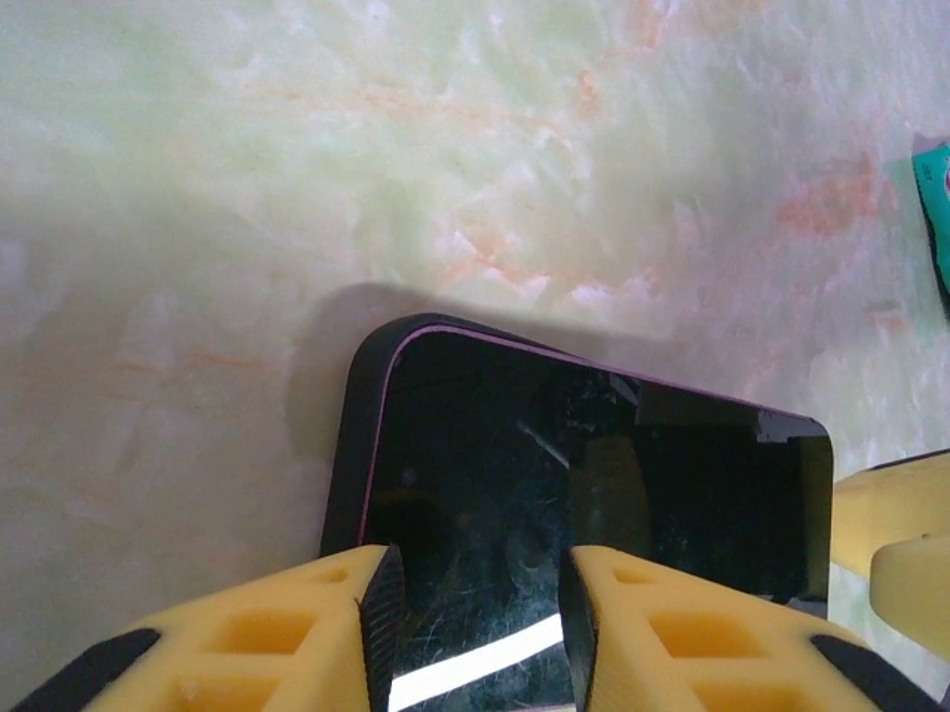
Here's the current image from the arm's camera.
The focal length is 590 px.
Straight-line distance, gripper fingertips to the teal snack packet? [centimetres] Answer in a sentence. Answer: Distance is 44.4 cm.
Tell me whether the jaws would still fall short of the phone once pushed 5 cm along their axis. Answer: no
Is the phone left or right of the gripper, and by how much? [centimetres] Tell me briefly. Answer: 0.3 cm to the right, more or less.
